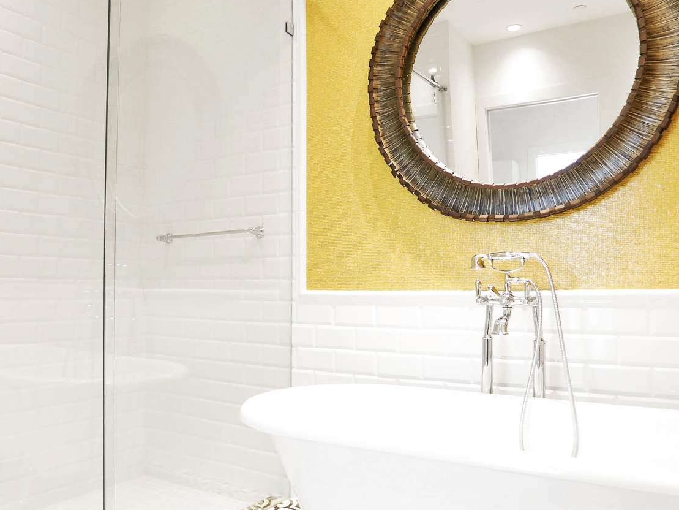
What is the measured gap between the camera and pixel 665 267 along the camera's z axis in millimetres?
2119

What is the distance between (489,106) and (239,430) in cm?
156

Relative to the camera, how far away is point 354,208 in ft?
8.86

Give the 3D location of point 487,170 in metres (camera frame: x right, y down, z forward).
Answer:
(0.53, -0.31, 2.41)

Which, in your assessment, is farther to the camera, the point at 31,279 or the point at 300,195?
the point at 300,195

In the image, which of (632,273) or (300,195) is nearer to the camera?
(632,273)

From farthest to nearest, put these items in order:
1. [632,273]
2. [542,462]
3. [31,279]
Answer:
[632,273]
[31,279]
[542,462]

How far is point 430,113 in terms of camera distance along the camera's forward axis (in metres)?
2.54

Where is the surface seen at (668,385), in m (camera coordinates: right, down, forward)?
(1.02, 0.41, 2.09)

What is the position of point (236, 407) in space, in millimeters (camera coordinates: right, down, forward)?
(-410, 602, 2501)

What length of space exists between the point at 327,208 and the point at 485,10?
0.97 meters

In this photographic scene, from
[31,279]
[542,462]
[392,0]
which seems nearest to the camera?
[542,462]

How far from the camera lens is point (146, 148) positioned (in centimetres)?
212

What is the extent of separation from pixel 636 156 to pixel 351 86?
114 centimetres

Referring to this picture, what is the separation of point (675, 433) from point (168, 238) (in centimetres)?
167

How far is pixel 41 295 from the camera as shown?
1.84 metres

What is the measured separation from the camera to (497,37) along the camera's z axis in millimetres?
2428

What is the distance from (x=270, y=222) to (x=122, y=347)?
93 cm

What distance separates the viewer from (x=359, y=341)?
2.65 meters

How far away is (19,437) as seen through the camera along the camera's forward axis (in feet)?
5.87

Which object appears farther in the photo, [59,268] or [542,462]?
[59,268]

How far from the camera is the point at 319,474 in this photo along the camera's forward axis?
5.57 ft

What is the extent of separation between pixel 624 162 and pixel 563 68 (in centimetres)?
40
